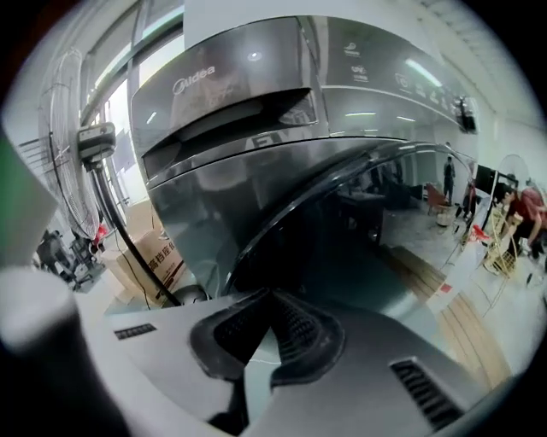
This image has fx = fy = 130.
(1) How far apart are the surface at <361, 153> and the surface at <211, 166> in real space, point to point in cm? Return JSON.
Solution: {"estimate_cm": 12.8}
(2) I need to know which is nearer the camera, the surface at <180, 290> or the surface at <361, 153>. Return JSON.
Solution: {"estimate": "surface at <361, 153>"}
(3) Estimate, in the real 3D scene, the distance from the surface at <164, 259> to the surface at <174, 264>. Report lengths in cm. Return JSON.
Solution: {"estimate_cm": 11.6}
